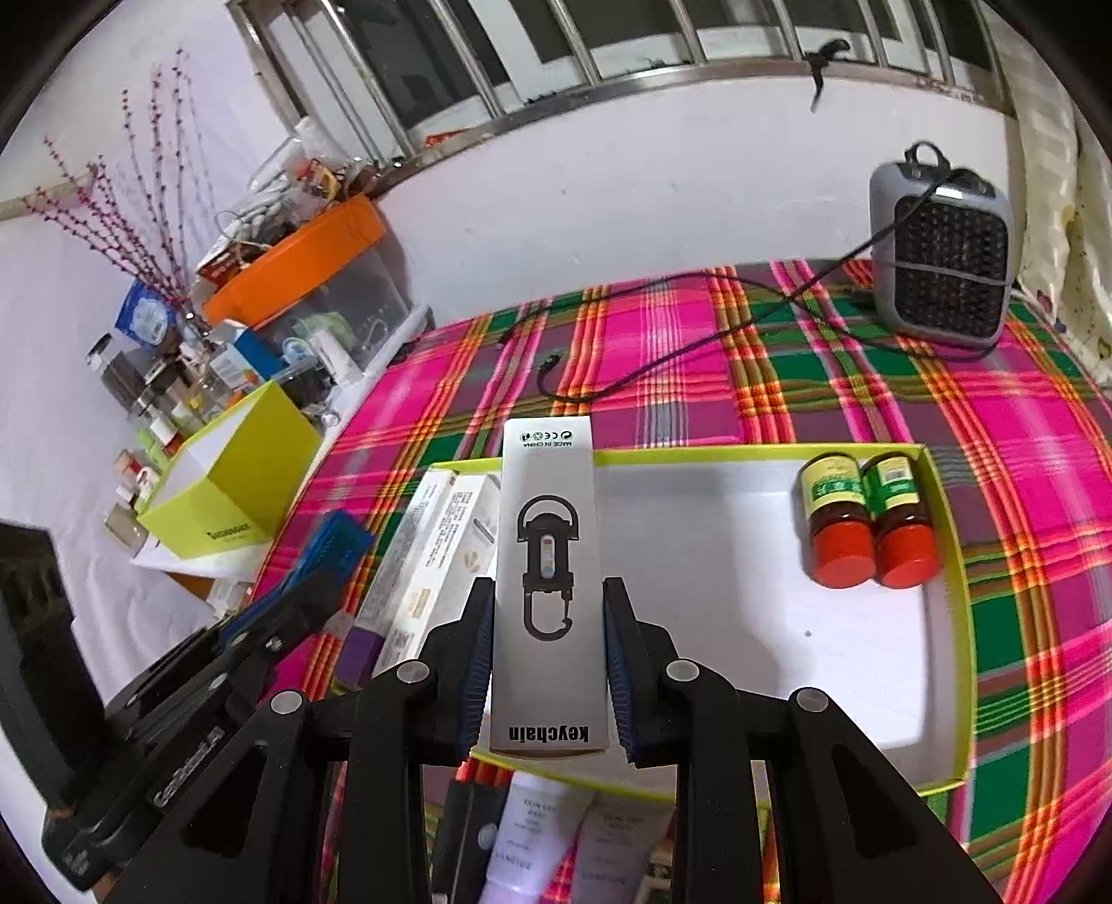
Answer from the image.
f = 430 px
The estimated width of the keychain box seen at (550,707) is 28 millimetres.
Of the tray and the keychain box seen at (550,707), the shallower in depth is the keychain box.
